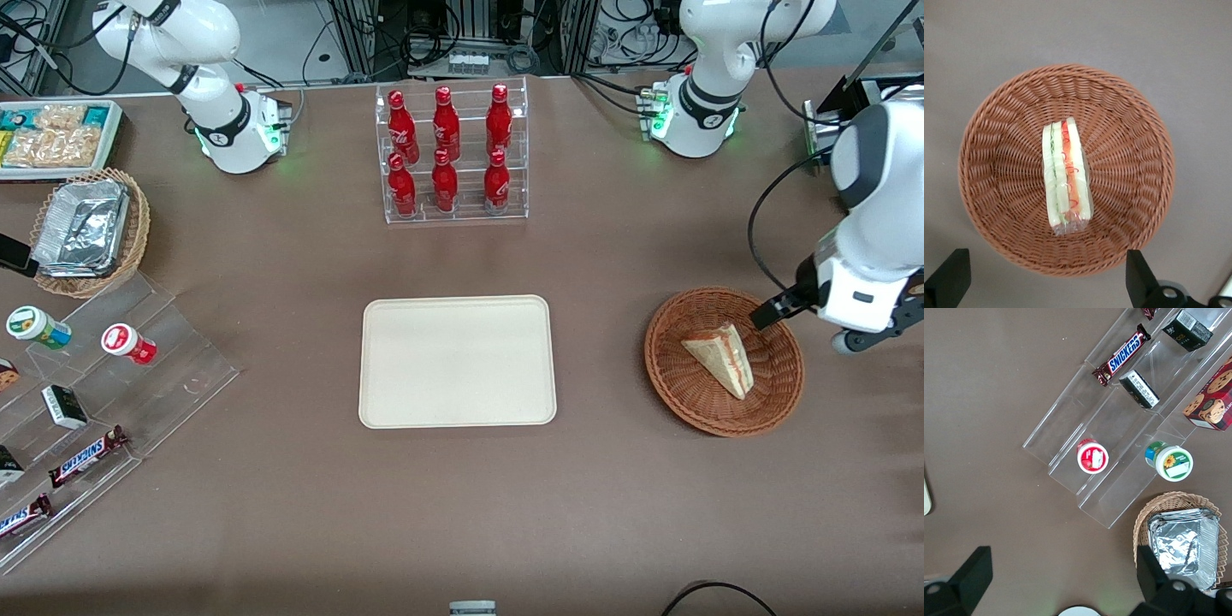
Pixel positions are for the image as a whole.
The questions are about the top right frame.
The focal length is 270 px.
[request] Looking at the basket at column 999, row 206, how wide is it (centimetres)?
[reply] Roughly 28.9 cm.
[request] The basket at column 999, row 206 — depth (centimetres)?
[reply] Estimated at 40.8 cm.
